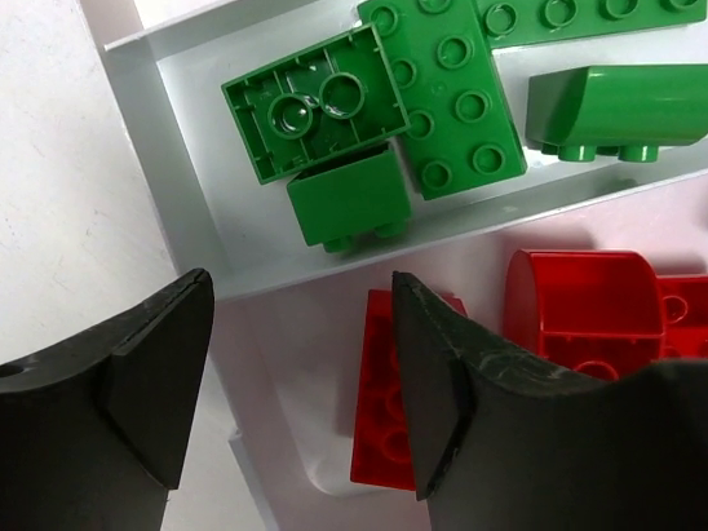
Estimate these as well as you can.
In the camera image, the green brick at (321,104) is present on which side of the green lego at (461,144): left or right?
left
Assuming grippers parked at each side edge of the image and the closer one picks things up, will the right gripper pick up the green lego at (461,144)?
yes
